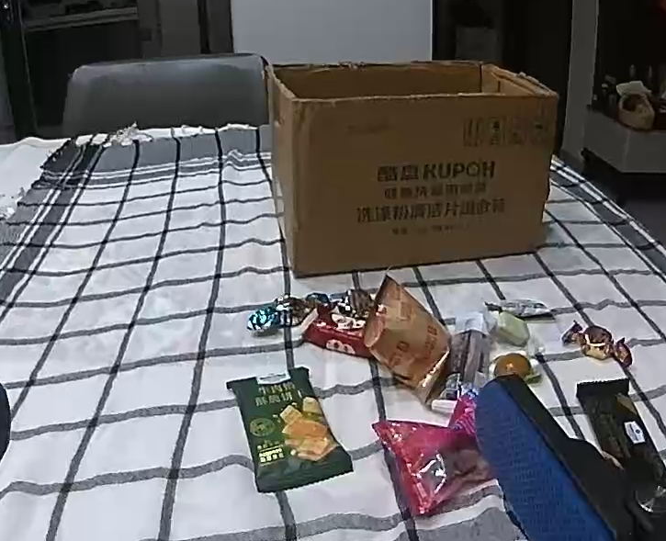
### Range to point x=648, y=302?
43.8 cm

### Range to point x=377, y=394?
35.2 cm

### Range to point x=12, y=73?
153.8 cm

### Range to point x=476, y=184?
46.0 cm

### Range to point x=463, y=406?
32.1 cm

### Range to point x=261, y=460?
29.4 cm

